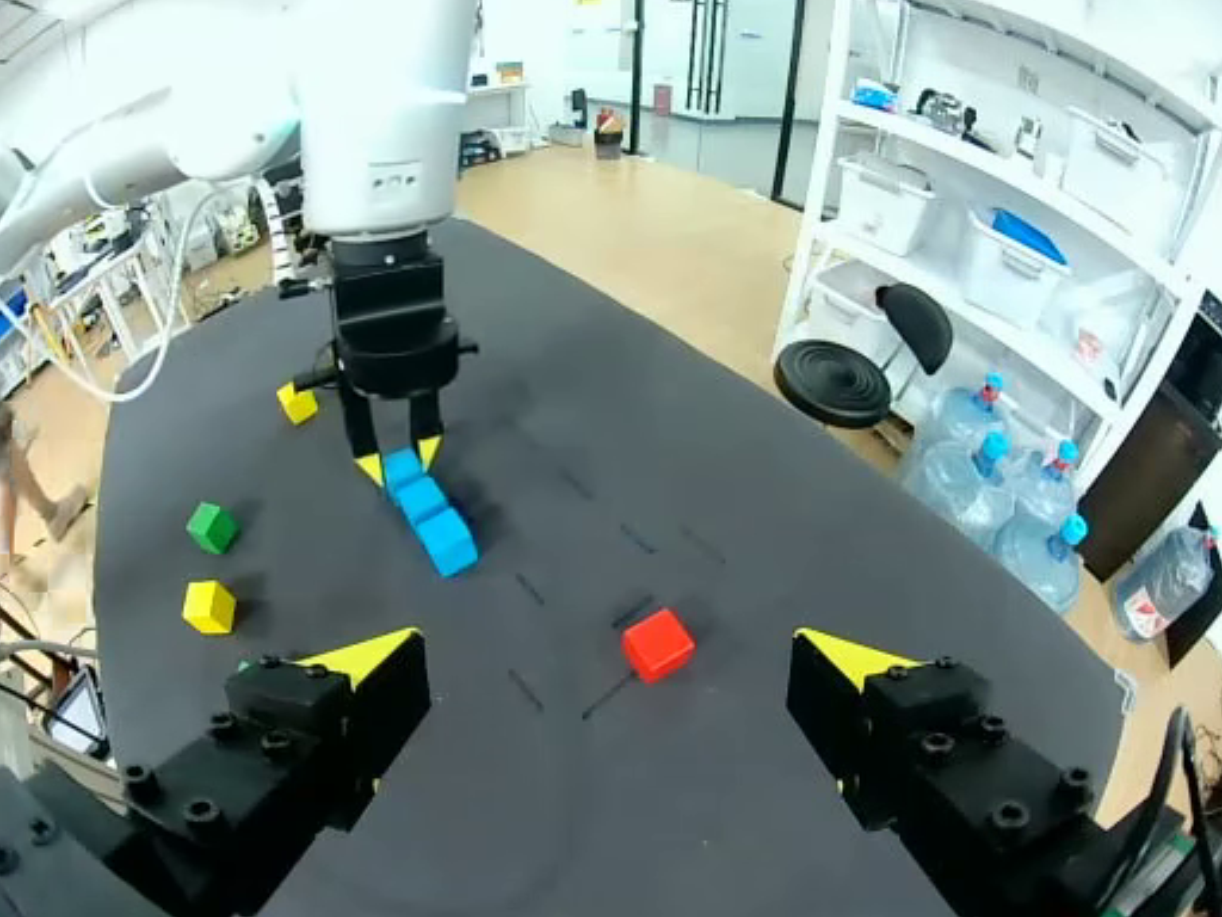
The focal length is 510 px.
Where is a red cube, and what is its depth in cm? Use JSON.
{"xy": [655, 643], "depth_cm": 27.6}
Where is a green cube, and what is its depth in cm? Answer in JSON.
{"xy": [211, 524], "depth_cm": 31.0}
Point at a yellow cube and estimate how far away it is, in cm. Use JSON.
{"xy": [211, 602], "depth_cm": 26.0}
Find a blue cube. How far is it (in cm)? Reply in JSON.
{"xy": [445, 536], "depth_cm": 32.3}
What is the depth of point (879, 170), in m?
1.111
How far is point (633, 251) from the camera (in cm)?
237.1
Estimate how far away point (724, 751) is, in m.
0.258
